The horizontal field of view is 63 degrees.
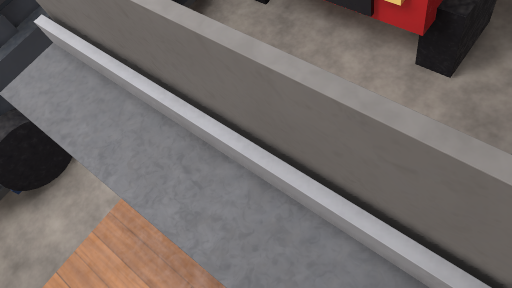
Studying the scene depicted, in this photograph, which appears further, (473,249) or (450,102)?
(450,102)

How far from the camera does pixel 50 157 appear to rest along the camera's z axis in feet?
11.70

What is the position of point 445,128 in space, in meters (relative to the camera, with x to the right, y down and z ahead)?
(0.257, -0.021, 0.570)

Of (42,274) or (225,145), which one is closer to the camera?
(225,145)

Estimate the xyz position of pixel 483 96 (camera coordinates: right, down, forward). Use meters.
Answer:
(1.724, -0.360, 3.188)

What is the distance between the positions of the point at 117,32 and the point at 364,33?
3.02 meters

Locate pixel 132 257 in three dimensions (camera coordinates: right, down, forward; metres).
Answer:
(-0.664, 0.610, 2.261)

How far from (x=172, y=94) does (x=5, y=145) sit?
8.602ft

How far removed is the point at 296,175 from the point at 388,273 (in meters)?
0.29

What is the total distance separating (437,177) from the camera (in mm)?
620

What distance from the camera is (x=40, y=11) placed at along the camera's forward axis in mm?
3254

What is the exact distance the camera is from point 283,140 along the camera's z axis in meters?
0.95

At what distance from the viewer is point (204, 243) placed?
1.07 metres

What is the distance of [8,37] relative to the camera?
3.16m

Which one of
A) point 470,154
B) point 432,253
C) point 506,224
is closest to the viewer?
point 470,154

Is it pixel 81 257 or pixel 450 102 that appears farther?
pixel 450 102

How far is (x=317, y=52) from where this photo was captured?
3769 millimetres

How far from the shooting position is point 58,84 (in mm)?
1480

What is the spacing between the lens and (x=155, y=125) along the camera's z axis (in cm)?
128.8

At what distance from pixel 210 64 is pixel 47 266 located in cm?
317.2

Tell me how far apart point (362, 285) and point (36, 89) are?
126.6 cm

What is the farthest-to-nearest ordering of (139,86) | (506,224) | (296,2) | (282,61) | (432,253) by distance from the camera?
(296,2), (139,86), (432,253), (282,61), (506,224)

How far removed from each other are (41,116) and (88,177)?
242.6 cm
